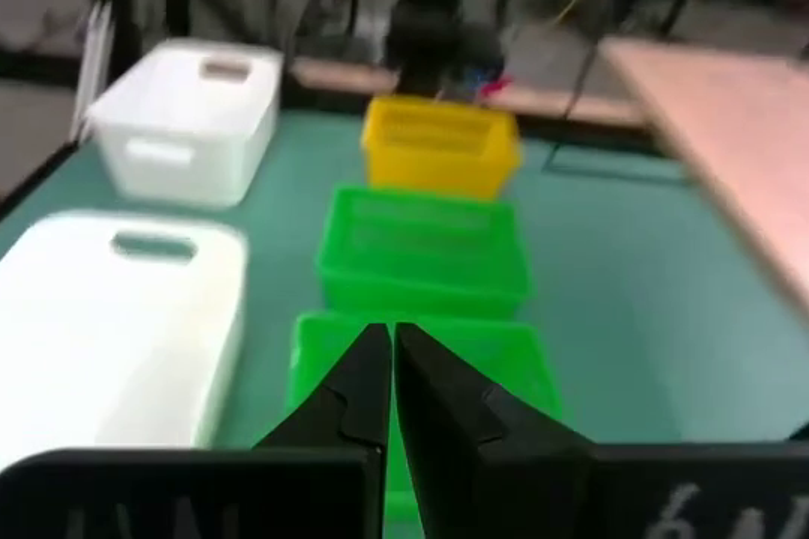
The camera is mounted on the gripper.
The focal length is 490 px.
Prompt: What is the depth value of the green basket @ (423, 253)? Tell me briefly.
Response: Somewhere near 0.432 m.

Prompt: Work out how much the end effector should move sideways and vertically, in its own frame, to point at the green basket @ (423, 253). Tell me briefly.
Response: Go 0.049 m to the right and 0.084 m down.

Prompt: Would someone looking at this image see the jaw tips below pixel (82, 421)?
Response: No.

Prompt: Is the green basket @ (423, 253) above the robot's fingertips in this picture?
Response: Yes.

